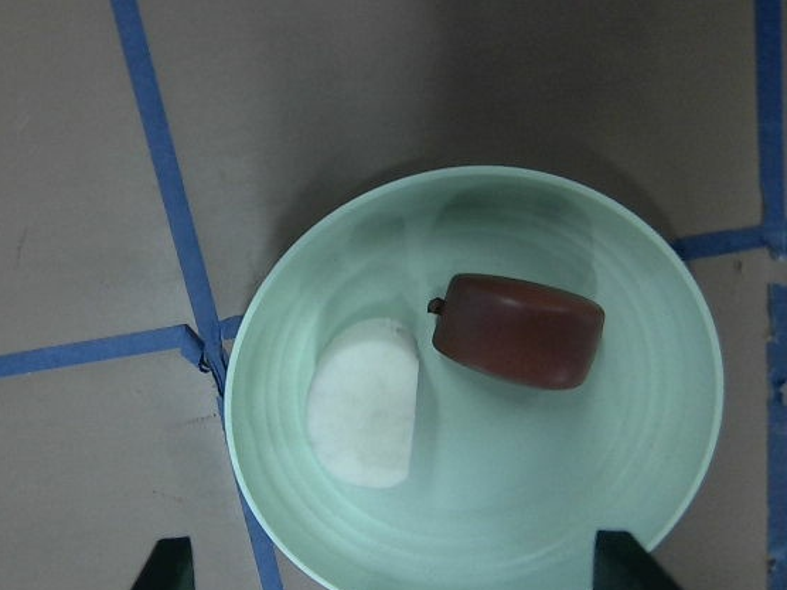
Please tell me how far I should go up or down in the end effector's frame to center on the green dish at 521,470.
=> Down by 1.0 inches
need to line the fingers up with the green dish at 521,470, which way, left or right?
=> Right
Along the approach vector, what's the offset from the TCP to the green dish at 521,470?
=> 5.3 inches
